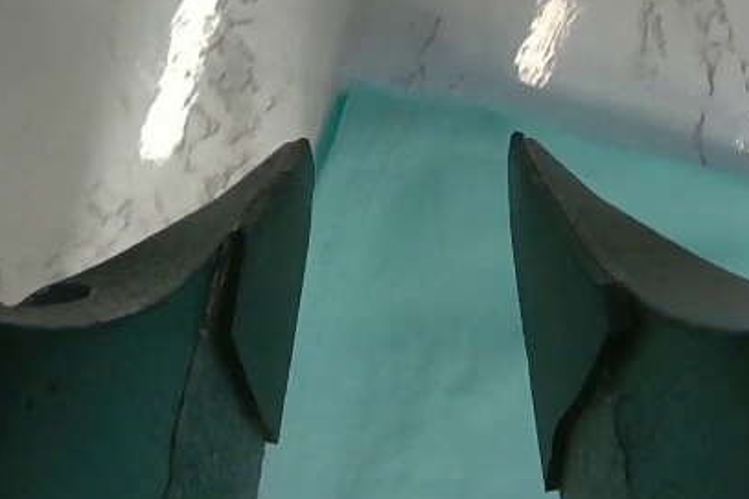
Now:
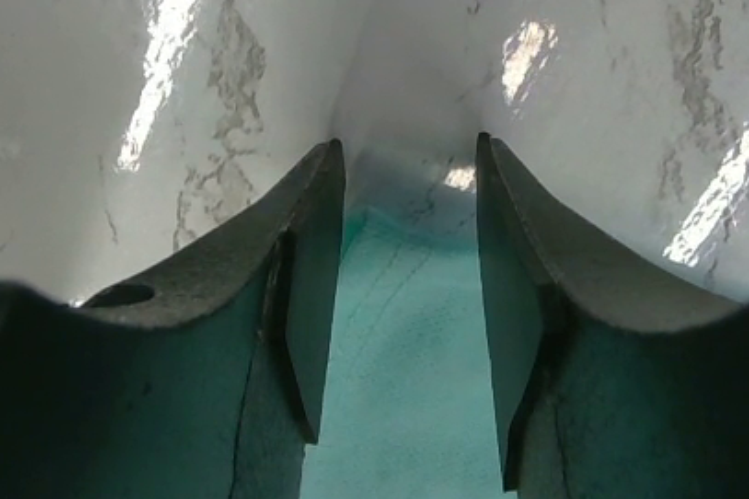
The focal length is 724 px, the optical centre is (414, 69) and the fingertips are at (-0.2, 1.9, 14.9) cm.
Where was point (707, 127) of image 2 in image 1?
out of view
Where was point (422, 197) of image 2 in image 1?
[413, 61]
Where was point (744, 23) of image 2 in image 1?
out of view
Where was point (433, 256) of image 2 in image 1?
[427, 117]
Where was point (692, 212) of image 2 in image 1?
[676, 66]
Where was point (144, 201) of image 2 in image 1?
[153, 79]
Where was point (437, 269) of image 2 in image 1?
[432, 127]
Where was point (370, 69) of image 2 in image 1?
out of view
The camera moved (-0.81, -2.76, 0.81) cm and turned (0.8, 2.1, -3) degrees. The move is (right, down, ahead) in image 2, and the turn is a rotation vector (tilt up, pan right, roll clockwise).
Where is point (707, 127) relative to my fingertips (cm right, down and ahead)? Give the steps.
In image 1: out of view, so can't triangulate
Estimated depth ≈ 15.5 cm
Right of the camera = (x - centre x) * depth / focal length = (707 - 414) * 15.5 / 724 = 6.3 cm
Down from the camera = (y - centre y) * depth / focal length = (127 - 69) * 15.5 / 724 = 1.2 cm
Offset = (right, down, depth) - fingertips = (6.3, 1.2, 15.5) - (-0.2, 1.9, 14.9) = (6.5, -0.7, 0.6) cm
Is that point where the fingertips would close? no
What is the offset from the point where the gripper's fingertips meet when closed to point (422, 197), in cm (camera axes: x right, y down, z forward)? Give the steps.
In image 1: (413, 61)
Lens distortion: small
With the camera's turn undone = (413, 61) rotated by (-0.8, -2.1, 3) degrees = (387, 70)
Parallax in y = 70 - 197 = -127 px
Pixels from centre = 70 - 69 = 1 px
Depth = (focal length * move down - pixels from centre * move ahead) / parallax = (724 * (-2.76) - 1 * 0.81) / (-127) = (-1998.24 - 0.81) / (-127) = -1999.05 / (-127) = 15.7 cm
Right of the camera = (x - centre x) * depth / focal length = (422 - 414) * 15.7 / 724 = 0.2 cm
Down from the camera = (y - centre y) * depth / focal length = (197 - 69) * 15.7 / 724 = 2.8 cm
Offset = (right, down, depth) - fingertips = (0.2, 2.8, 15.7) - (-0.2, 1.9, 14.9) = (0.4, 0.9, 0.8) cm
Is that point where the fingertips would close? maybe
